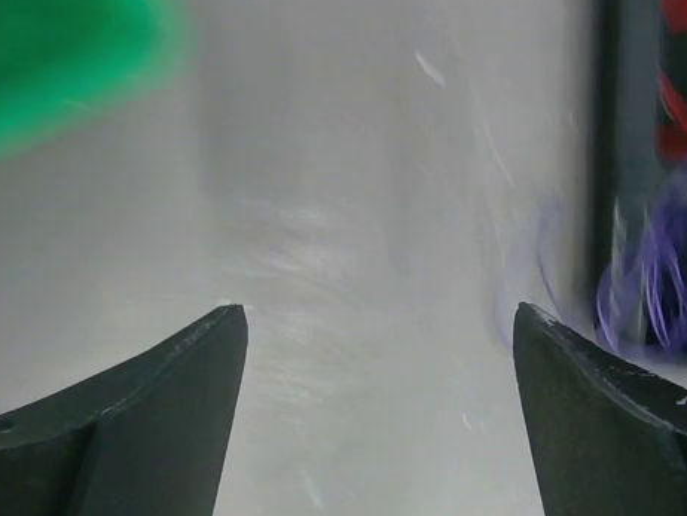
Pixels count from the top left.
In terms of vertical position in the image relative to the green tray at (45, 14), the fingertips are further down.
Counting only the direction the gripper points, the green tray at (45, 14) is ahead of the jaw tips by 4.8 inches.
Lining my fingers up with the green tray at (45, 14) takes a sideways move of 4.9 inches to the left.
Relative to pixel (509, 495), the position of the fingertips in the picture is higher.
